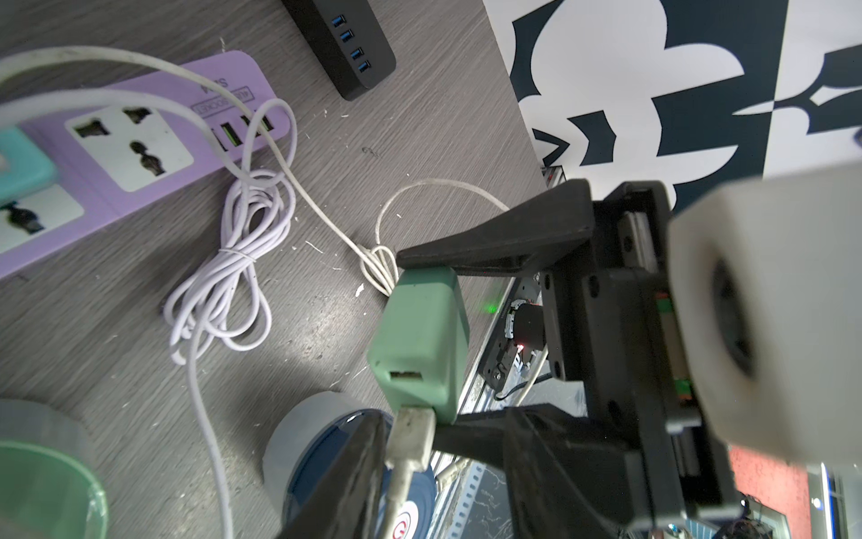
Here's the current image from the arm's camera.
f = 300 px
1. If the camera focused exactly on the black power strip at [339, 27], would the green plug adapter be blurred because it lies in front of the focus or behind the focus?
in front of the focus
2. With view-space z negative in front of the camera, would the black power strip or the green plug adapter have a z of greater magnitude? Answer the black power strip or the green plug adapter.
the black power strip
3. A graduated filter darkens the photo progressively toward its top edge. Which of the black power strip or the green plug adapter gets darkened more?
the black power strip
